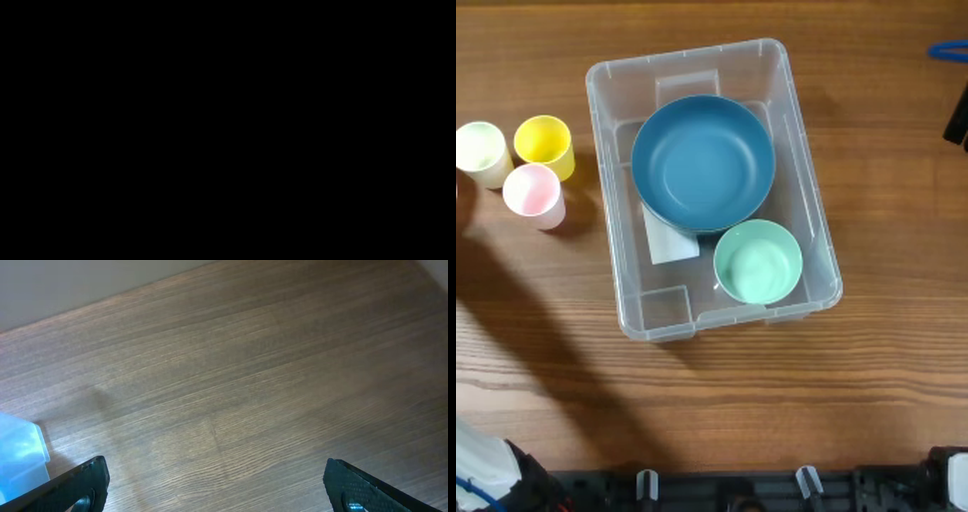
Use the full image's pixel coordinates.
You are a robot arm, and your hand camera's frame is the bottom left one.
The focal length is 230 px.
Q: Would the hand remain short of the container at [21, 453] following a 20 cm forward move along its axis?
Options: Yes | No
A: No
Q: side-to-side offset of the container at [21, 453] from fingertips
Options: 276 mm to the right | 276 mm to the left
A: 276 mm to the left
